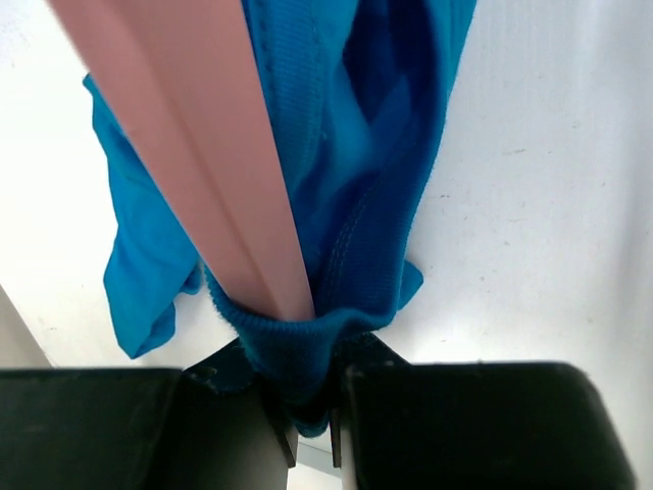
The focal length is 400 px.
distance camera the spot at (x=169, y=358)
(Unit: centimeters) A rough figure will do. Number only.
41

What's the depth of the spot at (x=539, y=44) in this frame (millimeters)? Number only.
165

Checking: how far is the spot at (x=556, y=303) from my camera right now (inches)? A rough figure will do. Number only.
8

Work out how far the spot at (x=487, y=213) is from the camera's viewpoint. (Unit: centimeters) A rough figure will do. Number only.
21

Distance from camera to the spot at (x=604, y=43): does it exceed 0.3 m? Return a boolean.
false

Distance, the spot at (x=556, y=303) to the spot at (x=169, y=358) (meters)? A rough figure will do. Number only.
0.36

